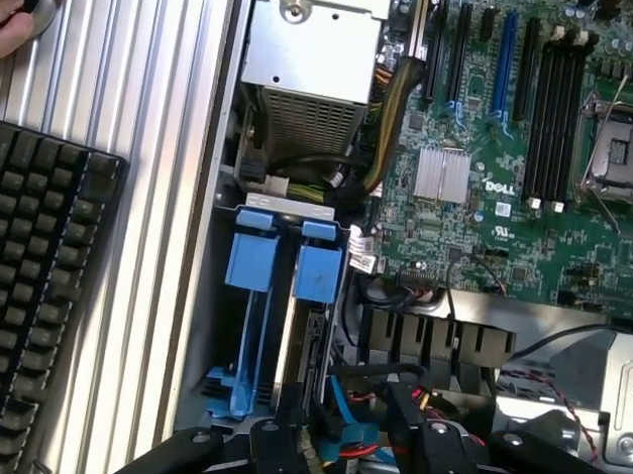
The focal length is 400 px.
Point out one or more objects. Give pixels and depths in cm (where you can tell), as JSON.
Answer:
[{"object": "keyboard", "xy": [32, 297], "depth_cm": 31.1}, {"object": "green board", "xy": [498, 197], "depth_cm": 34.1}, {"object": "power box", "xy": [310, 55], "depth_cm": 19.1}, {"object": "disk", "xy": [317, 278], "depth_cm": 19.5}, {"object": "blue wire", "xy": [347, 420]}]

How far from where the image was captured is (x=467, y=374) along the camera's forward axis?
25.7 centimetres

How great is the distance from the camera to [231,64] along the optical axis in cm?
18.5

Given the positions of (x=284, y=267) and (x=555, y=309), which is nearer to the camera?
(x=284, y=267)

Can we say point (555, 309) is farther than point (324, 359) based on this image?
Yes

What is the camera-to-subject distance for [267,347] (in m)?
0.233

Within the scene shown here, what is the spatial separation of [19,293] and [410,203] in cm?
32.0

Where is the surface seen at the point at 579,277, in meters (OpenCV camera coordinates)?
(0.227, 0.035, 0.340)

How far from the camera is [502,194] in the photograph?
0.341m

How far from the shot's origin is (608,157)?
345 mm

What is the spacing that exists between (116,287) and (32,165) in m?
0.118

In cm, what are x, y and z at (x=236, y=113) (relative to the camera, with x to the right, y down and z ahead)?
(-4.0, -6.3, 20.1)

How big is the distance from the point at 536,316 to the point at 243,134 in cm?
29.6

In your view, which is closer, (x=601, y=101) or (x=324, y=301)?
(x=324, y=301)

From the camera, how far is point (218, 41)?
35.9 centimetres

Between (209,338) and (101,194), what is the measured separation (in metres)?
0.172

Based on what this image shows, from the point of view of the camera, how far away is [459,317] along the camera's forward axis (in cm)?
34.3

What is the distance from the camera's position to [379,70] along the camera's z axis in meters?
0.311
